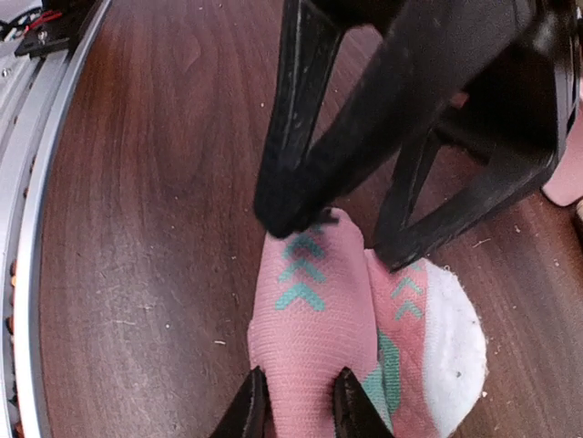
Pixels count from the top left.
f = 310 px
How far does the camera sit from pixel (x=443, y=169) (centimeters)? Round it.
19cm
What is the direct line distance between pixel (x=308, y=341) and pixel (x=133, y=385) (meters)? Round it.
0.08m
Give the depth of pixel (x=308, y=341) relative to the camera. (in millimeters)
84mm
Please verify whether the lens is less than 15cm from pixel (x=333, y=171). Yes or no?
yes
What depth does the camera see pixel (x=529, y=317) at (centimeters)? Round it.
15cm
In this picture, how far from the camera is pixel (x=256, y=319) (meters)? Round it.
0.09m
